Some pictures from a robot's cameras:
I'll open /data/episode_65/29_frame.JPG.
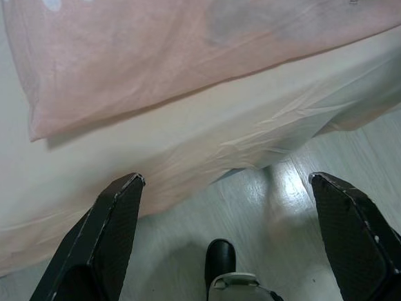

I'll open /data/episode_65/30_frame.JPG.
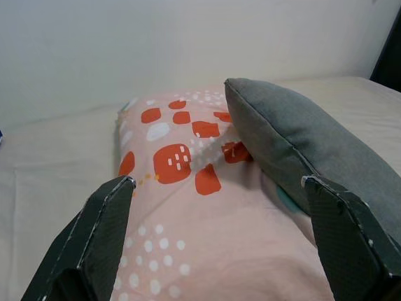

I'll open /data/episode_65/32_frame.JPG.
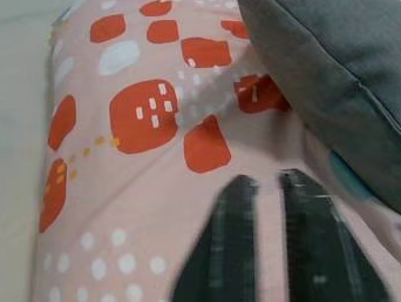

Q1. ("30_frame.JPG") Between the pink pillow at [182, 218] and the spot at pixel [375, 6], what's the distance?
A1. 124.3 centimetres

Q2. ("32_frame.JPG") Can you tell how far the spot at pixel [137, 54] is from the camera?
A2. 49.6 centimetres

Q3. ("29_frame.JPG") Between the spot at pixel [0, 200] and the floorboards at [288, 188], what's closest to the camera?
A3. The spot at pixel [0, 200]

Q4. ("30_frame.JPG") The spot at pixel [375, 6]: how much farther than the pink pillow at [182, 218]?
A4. 75.3 centimetres

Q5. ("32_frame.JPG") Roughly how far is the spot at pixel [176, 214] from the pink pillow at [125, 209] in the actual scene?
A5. 3.9 centimetres

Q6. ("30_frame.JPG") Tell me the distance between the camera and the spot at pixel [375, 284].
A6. 6.7 centimetres

